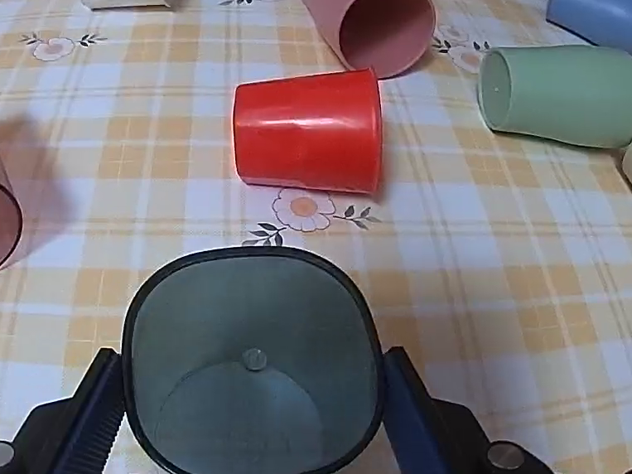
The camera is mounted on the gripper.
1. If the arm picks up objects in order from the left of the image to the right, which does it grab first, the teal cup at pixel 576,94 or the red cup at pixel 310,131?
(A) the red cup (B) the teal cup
(A) the red cup
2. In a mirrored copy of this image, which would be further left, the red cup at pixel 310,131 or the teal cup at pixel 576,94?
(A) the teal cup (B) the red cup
(A) the teal cup
